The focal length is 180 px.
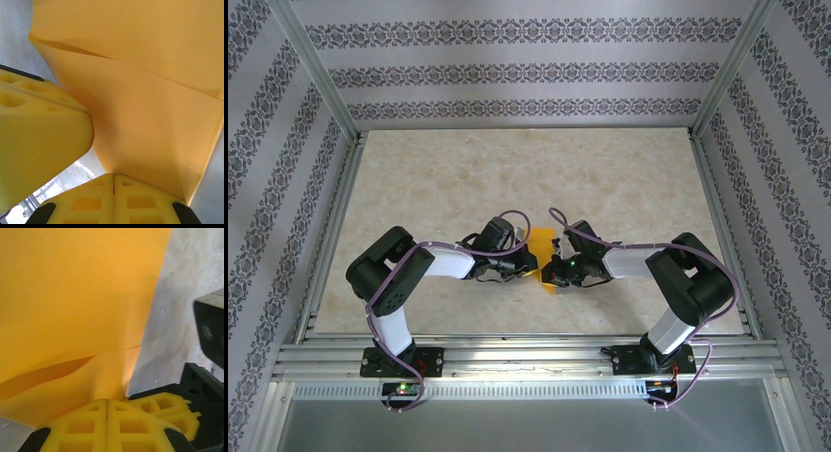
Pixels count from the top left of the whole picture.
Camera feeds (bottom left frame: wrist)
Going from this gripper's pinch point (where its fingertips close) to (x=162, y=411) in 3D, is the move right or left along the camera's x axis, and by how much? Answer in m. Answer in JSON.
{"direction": "right", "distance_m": 0.033}

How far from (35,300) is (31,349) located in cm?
1.7

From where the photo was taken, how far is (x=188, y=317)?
0.678ft

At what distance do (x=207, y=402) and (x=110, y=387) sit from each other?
0.063 meters

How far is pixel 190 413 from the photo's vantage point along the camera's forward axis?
0.105 meters

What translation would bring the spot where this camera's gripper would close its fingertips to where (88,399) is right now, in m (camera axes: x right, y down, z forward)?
(-0.010, -0.004, 0.004)

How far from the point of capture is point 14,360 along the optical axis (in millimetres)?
59

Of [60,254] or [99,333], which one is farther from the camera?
[99,333]

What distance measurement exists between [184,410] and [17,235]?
4.57 inches

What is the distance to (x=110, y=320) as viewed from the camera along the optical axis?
9.6cm

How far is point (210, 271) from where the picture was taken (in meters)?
0.225

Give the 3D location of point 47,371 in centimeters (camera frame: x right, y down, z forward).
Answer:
(-2.5, 1.2, 7.0)

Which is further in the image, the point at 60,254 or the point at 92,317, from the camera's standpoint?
the point at 92,317

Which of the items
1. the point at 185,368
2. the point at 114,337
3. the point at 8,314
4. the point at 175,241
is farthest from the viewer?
the point at 185,368

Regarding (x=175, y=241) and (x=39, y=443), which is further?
(x=175, y=241)

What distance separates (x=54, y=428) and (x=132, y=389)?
89 millimetres

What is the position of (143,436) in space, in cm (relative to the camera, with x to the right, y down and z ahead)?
(1.0, 3.1, 6.0)

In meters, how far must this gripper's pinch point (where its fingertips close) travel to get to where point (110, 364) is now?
0.024

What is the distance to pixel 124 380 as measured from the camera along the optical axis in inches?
4.91

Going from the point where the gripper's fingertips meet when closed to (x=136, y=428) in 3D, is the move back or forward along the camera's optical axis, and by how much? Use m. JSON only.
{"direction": "back", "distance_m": 0.021}

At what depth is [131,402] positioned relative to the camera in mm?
125

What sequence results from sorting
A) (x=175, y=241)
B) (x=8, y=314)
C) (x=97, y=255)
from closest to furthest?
1. (x=8, y=314)
2. (x=97, y=255)
3. (x=175, y=241)

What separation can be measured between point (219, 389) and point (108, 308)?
3.66 inches

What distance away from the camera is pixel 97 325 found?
8.8 cm

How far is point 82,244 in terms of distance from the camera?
0.069 meters

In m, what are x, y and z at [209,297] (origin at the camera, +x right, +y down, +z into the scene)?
(0.054, -0.023, 0.103)

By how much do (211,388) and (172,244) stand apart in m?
0.100
